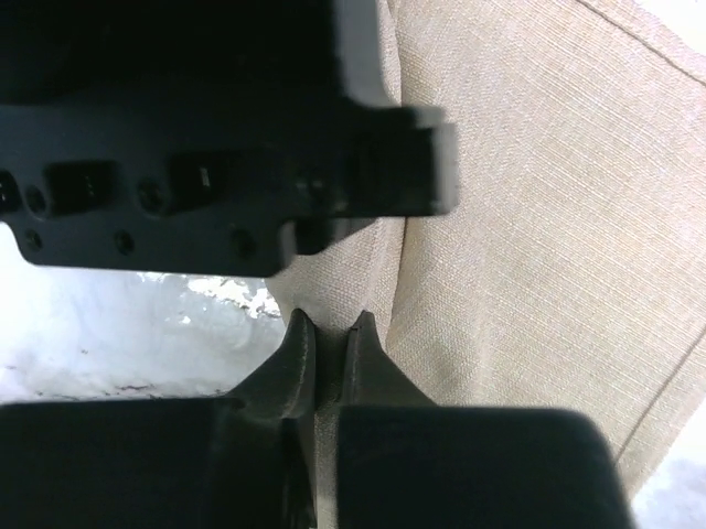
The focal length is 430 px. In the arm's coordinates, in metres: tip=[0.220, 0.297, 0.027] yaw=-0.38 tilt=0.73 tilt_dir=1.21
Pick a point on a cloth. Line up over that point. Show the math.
Cloth: pixel (555, 292)
Where the gripper would land: (340, 312)
Gap right in the image ≈ 0.082 m
Gap up in the image ≈ 0.008 m
Image right, in the arm's axes = (cos(yaw), sin(yaw)) = (cos(-0.38), sin(-0.38)) = (0.929, -0.371)
Image up, in the arm's axes = (-sin(yaw), cos(yaw)) = (0.371, 0.929)
Move = gap right × image right + gap up × image up = 0.082 × (0.929, -0.371) + 0.008 × (0.371, 0.929) = (0.079, -0.023) m
New position = tip + move = (0.220, 0.297) + (0.079, -0.023) = (0.299, 0.274) m
Distance to move = √(0.079² + (-0.023)²) = 0.082 m
Lined up to begin with (within 0.02 m)? 0.082 ≥ 0.02, so no
